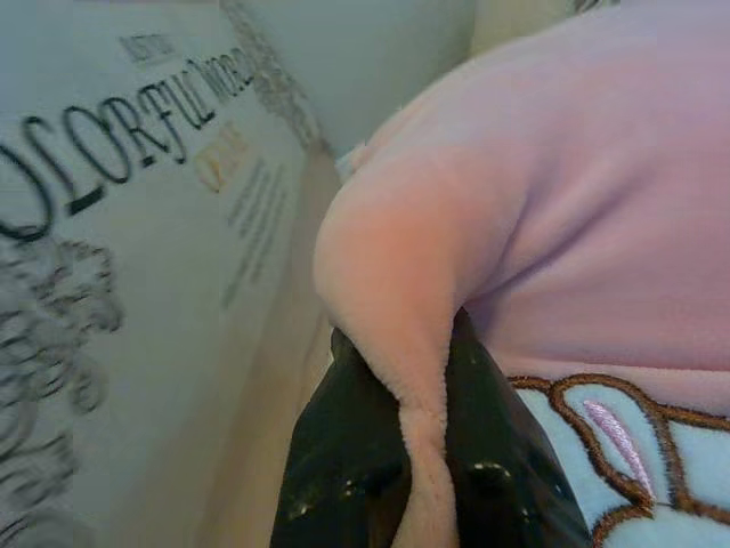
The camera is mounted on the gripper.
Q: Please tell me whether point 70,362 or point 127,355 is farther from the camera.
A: Point 127,355
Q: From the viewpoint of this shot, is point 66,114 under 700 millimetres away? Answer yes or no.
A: Yes
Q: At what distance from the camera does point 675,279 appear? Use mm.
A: 93 millimetres
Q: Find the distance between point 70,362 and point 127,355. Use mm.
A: 35 millimetres
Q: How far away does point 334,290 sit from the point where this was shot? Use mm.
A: 70 millimetres
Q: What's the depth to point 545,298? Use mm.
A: 98 millimetres
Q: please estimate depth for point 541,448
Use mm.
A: 60 millimetres
